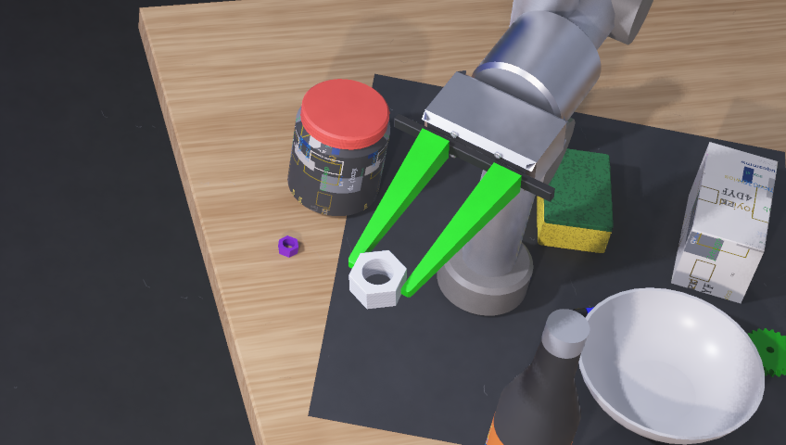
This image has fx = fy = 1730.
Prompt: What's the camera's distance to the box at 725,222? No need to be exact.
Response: 1.5 meters

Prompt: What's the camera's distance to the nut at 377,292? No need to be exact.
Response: 1.1 meters

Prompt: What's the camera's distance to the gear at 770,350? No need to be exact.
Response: 1.5 meters

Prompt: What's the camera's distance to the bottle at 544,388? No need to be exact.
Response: 1.2 meters

